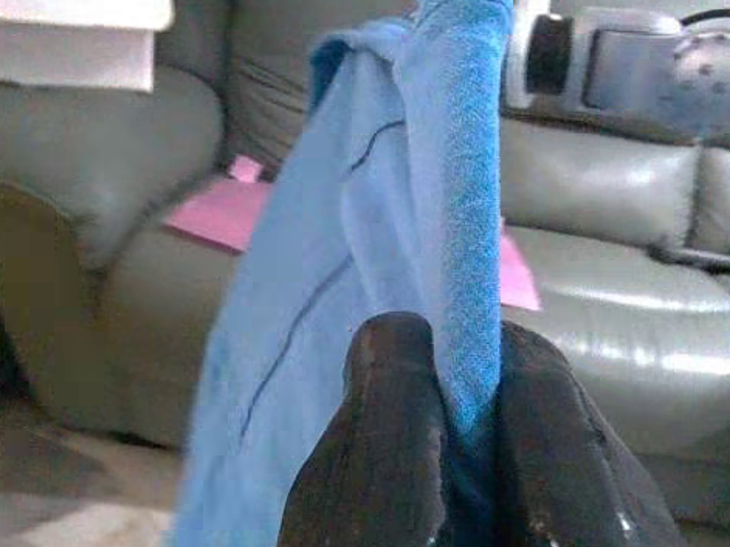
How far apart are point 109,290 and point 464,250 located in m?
0.898

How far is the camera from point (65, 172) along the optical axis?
87.1 cm

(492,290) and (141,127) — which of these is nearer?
(492,290)

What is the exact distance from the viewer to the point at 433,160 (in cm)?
8.4

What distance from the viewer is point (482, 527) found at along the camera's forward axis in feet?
0.212

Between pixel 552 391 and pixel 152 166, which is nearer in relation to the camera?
pixel 552 391

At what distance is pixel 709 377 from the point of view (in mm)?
916

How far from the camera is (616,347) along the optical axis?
3.056 ft

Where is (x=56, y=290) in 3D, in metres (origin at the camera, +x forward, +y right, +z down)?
(0.912, -0.434, 0.025)

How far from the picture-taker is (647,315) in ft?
3.355

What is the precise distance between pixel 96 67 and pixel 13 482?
2.190 ft

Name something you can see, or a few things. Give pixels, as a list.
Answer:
- pink sheet [239,206]

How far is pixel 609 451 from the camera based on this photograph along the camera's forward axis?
0.061 meters

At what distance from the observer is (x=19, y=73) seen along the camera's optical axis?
1.011 metres

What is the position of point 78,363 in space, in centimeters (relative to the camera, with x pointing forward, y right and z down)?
(95.9, -42.8, 13.5)

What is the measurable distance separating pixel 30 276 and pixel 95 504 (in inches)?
14.43

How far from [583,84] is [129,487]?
942 mm

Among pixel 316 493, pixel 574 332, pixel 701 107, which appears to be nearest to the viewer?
pixel 316 493
